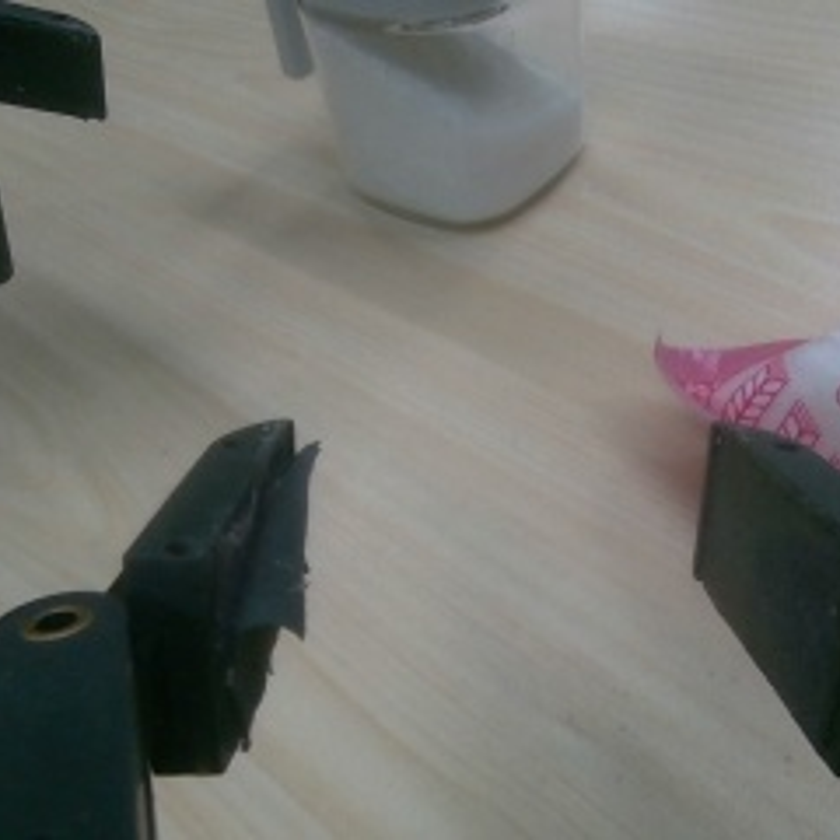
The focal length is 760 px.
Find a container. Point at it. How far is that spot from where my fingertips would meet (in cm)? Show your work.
Where the fingertips would meet: at (489, 464), depth ≈ 11.2 cm
Container: at (453, 85), depth ≈ 21.3 cm
Forward = object depth − fingertip depth = 21.3 − 11.2 = 10.1 cm
Right of the fingertips ≈ -0.2 cm
Down from the fingertips ≈ -10.0 cm
Straight-line distance = √(forward² + right² + down²) = √(10.1² + (-0.2)² + (-10.0)²) = 14.2 cm
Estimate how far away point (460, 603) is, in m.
0.166
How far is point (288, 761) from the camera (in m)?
0.150
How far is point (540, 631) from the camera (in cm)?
15.8
